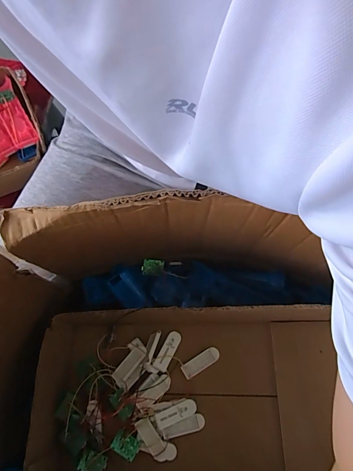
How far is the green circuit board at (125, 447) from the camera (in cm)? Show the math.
Opposite edges: (114, 437), (138, 452)
Physical size ~ 3.9 cm
Apparent size = sqrt((138 - 114)**2 + (452 - 437)**2) = 28 px
Focal length ~ 340 px
Distance from the camera = focal length * physical size / apparent size = 340 * 3.9 / 28 = 47.4 cm
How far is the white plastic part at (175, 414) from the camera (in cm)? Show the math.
Opposite edges: (156, 423), (196, 403)
Physical size ~ 6.3 cm
Apparent size = sqrt((196 - 156)**2 + (423 - 403)**2) = 45 px
Distance from the camera = focal length * physical size / apparent size = 340 * 6.3 / 45 = 47.6 cm
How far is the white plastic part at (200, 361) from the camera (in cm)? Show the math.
Opposite edges: (183, 374), (219, 351)
Physical size ~ 6.3 cm
Apparent size = sqrt((219 - 183)**2 + (374 - 351)**2) = 43 px
Distance from the camera = focal length * physical size / apparent size = 340 * 6.3 / 43 = 49.8 cm
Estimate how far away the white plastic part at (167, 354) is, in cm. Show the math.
Opposite edges: (177, 331), (157, 370)
Physical size ~ 6.6 cm
Apparent size = sqrt((177 - 157)**2 + (370 - 331)**2) = 44 px
Distance from the camera = focal length * physical size / apparent size = 340 * 6.6 / 44 = 51.0 cm
